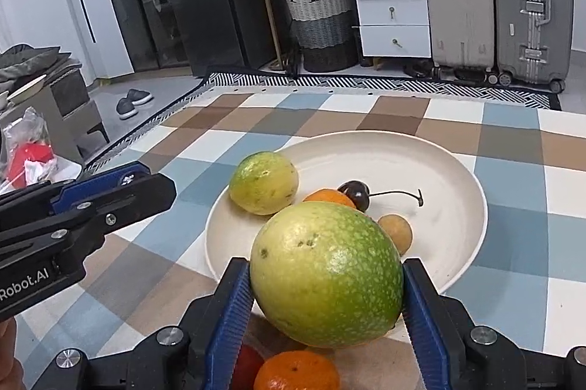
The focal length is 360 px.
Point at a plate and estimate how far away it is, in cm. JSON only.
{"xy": [449, 228], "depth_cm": 23.9}
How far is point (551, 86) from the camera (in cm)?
134.5
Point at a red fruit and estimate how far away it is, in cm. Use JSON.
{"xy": [248, 362], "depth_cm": 16.0}
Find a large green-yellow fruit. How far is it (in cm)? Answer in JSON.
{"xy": [326, 272], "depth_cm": 9.8}
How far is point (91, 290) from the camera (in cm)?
24.7
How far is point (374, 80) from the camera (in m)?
1.697
